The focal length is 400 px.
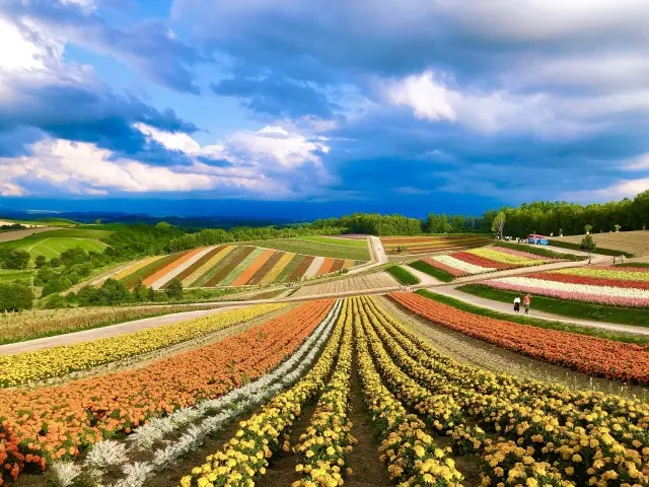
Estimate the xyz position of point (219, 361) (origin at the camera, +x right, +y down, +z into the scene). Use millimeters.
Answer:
(-4624, 5205, 17734)

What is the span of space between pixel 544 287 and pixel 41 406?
42.5 metres

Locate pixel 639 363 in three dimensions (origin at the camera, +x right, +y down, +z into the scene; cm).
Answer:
(1247, 476, 1594)

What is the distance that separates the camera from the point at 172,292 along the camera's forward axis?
66250mm

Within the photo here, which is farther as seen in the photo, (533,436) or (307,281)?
(307,281)

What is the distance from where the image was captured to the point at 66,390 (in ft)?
41.0

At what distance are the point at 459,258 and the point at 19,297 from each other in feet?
237

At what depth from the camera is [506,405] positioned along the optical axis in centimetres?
992

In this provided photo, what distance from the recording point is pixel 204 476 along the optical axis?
22.4 ft

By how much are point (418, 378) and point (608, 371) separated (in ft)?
24.5

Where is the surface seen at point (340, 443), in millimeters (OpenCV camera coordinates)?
(368, 4684, 9414)

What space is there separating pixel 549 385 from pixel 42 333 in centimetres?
3636

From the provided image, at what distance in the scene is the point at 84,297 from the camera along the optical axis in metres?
64.0

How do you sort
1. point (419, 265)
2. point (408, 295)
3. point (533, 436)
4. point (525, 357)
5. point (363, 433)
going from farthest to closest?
1. point (419, 265)
2. point (408, 295)
3. point (525, 357)
4. point (363, 433)
5. point (533, 436)

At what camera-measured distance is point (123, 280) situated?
258 feet

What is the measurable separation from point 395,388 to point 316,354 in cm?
835

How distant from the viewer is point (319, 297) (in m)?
55.3

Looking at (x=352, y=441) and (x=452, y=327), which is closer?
(x=352, y=441)

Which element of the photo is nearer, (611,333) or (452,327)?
(611,333)

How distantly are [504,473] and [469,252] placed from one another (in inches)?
2802

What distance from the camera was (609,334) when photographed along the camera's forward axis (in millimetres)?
23344

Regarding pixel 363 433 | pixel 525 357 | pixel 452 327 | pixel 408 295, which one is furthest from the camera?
pixel 408 295

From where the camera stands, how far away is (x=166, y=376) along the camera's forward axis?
14.7 meters
